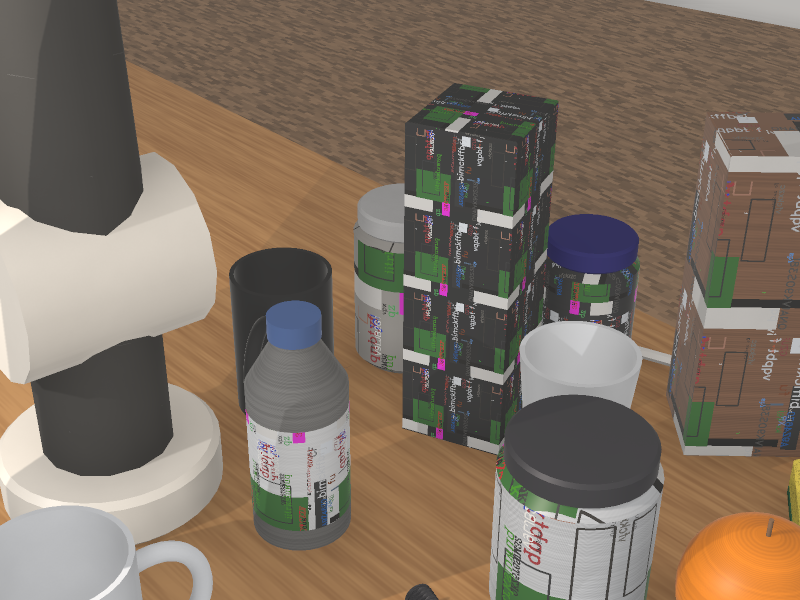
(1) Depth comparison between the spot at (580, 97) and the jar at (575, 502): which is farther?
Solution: spot at (580, 97)
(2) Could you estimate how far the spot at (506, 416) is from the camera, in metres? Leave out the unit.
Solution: 0.775
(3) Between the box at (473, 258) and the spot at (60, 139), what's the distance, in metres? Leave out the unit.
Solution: 0.247
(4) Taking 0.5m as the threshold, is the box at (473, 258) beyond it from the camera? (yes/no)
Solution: Yes
